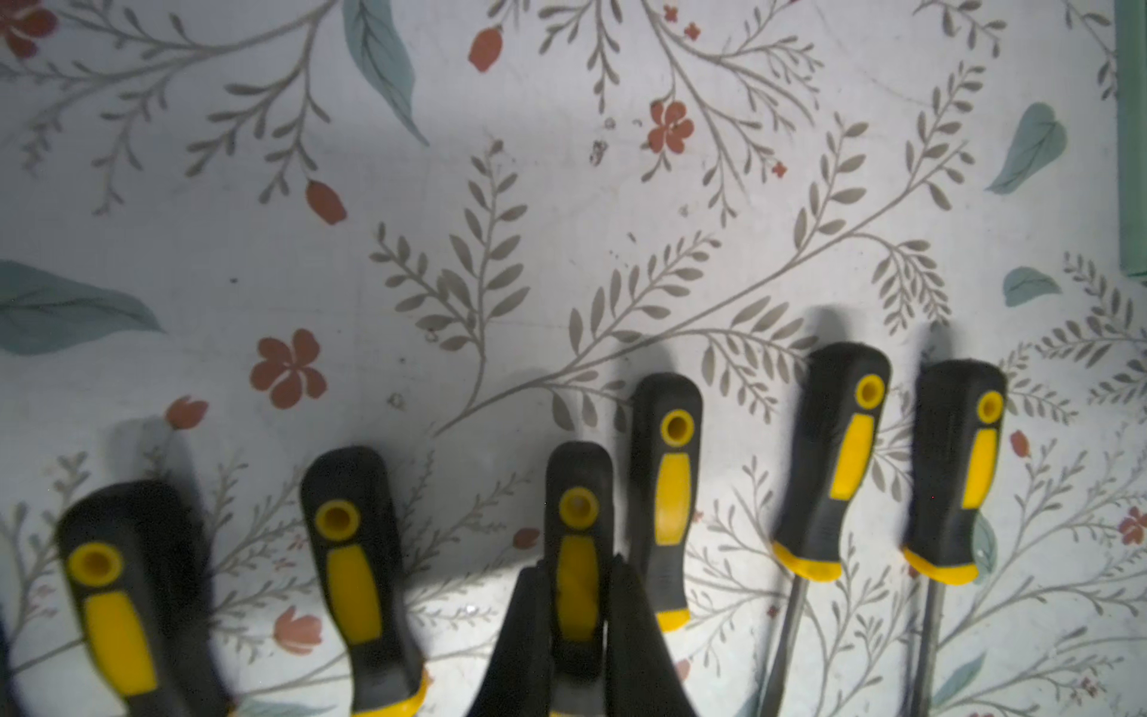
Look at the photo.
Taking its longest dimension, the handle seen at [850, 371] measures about 0.060 m.
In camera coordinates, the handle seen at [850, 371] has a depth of 0.102 m.
